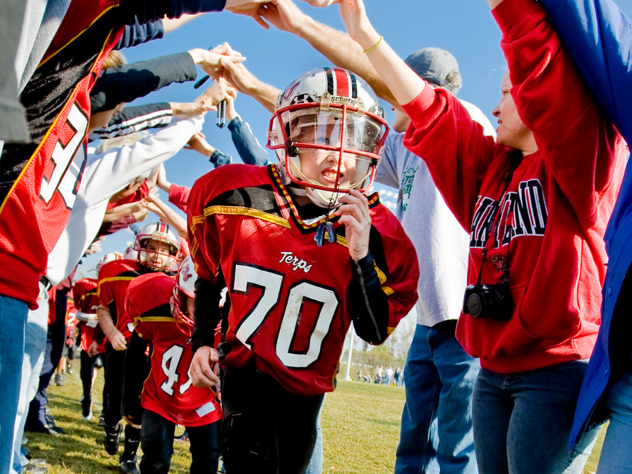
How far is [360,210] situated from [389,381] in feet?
139

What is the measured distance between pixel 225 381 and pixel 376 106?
1.38 meters

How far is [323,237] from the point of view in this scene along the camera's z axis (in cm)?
220

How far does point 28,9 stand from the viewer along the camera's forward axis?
46.2 inches

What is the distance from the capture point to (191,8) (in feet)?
6.09

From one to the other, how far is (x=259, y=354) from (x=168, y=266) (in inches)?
190

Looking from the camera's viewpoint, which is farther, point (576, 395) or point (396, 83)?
point (396, 83)

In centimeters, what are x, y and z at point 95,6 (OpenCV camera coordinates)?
(-66, -69, 168)

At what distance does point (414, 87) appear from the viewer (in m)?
2.12

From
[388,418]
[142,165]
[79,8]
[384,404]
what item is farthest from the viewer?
[384,404]

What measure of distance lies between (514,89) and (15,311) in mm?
1751

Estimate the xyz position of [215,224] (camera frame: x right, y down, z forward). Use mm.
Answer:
(-445, -54, 2500)

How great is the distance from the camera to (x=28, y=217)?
1.84 meters

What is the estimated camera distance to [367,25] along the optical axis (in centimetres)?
219

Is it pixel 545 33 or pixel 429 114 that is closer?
pixel 545 33

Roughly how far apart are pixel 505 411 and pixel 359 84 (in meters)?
1.51

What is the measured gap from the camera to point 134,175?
340cm

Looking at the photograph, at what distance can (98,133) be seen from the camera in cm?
378

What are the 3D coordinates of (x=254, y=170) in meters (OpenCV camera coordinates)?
(-0.28, -0.30, 2.55)

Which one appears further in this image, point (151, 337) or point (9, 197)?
point (151, 337)

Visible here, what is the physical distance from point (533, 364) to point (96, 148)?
310 centimetres

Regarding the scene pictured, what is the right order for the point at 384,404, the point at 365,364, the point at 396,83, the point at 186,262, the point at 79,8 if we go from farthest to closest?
the point at 365,364
the point at 384,404
the point at 186,262
the point at 396,83
the point at 79,8

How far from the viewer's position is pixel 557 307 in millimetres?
1747
